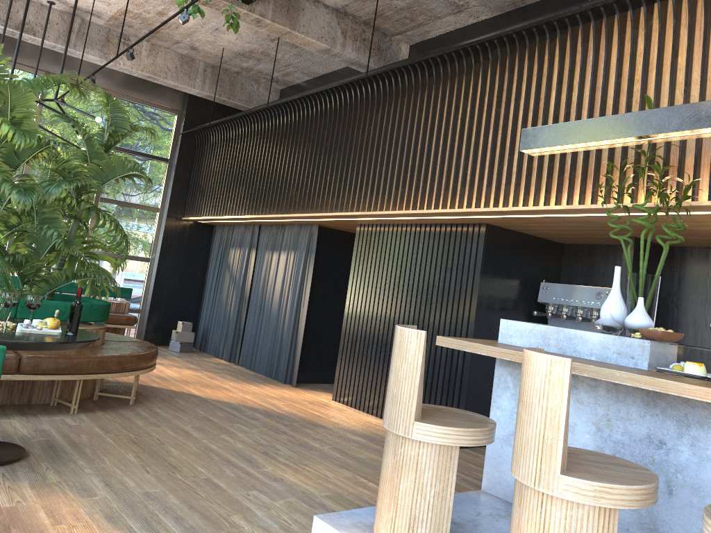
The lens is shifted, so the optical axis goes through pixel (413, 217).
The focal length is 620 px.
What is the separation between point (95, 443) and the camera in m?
4.20

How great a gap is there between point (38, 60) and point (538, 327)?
7498 mm

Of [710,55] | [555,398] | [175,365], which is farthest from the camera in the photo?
[175,365]

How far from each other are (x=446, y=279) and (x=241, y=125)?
14.8ft

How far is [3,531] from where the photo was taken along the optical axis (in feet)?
8.99

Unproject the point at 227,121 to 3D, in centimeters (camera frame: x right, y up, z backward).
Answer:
(-276, 142, -910)

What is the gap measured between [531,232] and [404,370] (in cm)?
338

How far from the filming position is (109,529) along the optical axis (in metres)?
2.90

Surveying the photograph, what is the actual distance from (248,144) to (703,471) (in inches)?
284

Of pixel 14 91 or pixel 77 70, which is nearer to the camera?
pixel 14 91

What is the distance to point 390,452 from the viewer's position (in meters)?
2.87

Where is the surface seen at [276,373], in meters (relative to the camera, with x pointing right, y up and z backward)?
(-1.76, -2.01, -7.90)

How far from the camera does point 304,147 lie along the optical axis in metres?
7.52

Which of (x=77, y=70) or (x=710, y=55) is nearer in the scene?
(x=710, y=55)

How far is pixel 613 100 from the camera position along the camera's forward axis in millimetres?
4313

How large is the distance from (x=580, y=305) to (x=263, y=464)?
119 inches

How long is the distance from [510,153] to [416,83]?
1549mm

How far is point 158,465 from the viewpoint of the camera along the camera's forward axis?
12.9 feet

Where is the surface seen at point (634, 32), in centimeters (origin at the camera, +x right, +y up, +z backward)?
(153, 129, -429)

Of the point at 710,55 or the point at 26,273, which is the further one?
the point at 26,273

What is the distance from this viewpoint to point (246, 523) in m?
3.18

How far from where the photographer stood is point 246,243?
919 cm

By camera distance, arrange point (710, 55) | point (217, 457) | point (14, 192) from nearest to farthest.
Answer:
point (710, 55)
point (217, 457)
point (14, 192)
